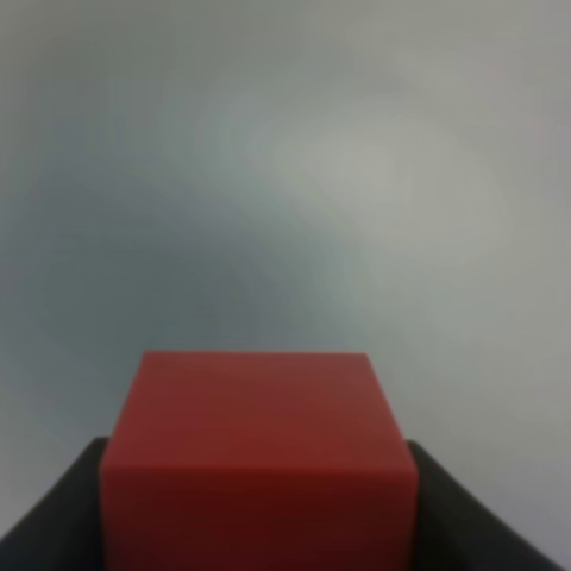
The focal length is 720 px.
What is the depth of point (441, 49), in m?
0.218
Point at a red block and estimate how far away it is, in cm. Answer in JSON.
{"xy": [249, 460], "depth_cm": 9.6}
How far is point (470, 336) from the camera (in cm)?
24.1
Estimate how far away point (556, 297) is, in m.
0.238
